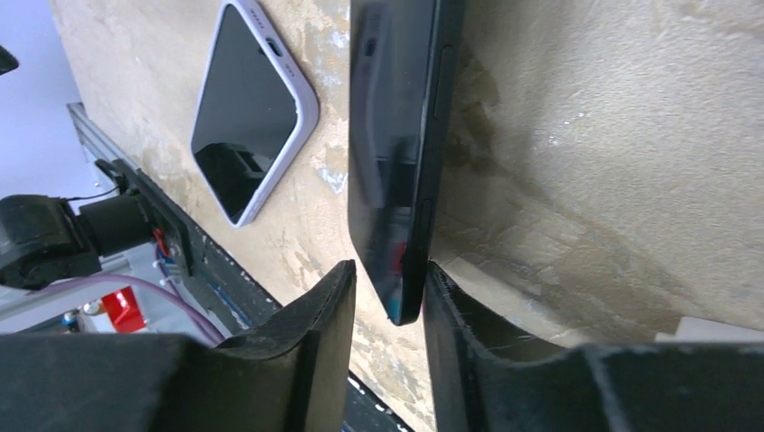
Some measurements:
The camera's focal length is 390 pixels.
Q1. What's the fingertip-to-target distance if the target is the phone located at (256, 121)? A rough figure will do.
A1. 12 cm

